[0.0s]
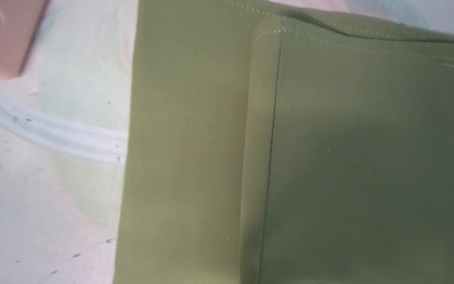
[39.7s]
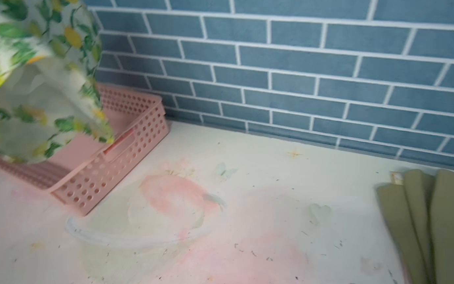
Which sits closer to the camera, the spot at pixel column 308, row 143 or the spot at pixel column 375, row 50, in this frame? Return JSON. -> {"estimate": "spot at pixel column 375, row 50"}
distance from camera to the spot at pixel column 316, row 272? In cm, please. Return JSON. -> {"estimate_cm": 27.9}
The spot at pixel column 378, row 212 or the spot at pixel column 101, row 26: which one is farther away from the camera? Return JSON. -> {"estimate": "spot at pixel column 101, row 26"}
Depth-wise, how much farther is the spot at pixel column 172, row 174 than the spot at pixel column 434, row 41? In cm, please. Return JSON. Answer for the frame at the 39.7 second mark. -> {"estimate_cm": 16.6}
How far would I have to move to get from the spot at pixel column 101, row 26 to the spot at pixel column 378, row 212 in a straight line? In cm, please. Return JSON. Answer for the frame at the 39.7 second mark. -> {"estimate_cm": 65.3}
